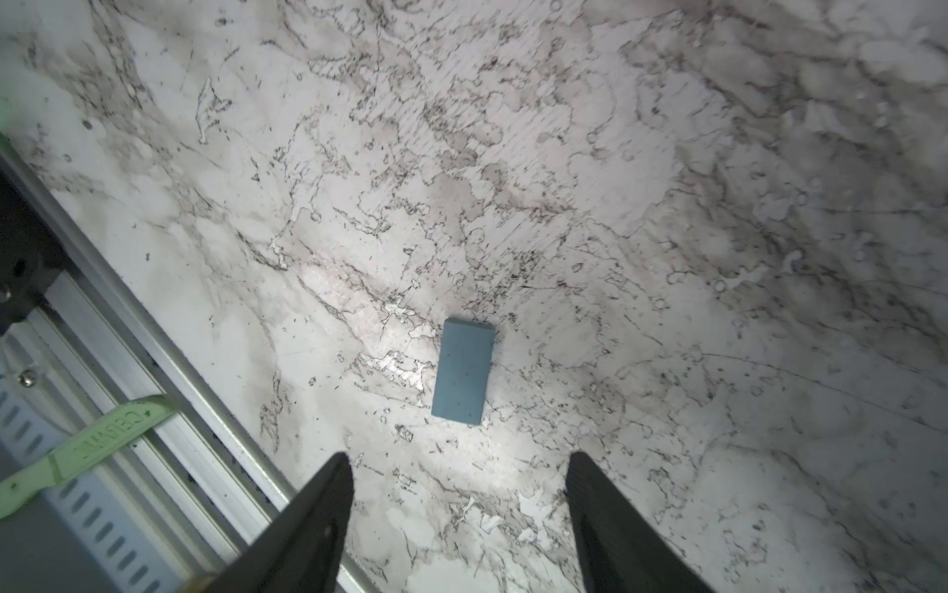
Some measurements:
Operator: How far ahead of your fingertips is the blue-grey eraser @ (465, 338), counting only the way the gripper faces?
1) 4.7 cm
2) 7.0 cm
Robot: 2) 7.0 cm
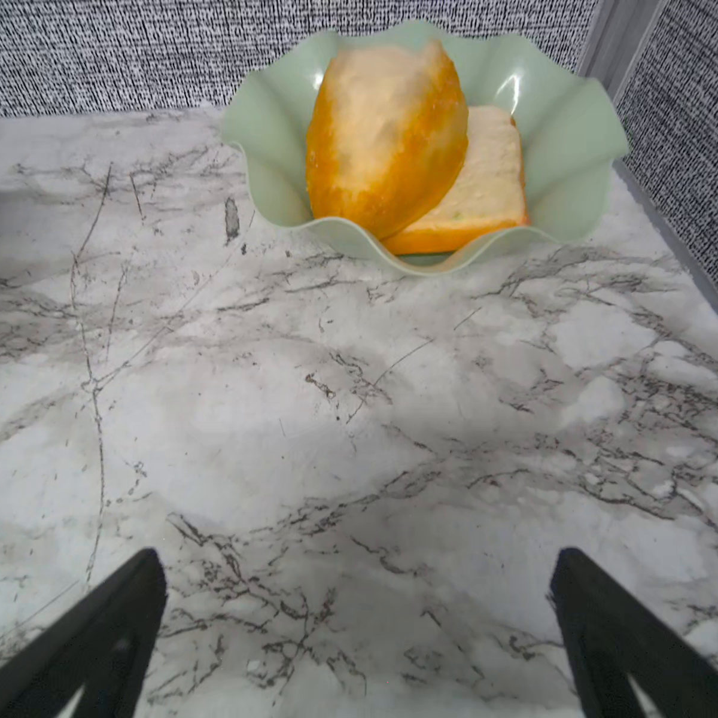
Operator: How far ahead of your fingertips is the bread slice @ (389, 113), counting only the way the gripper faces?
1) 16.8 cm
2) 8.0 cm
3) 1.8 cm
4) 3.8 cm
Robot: 1) 16.8 cm
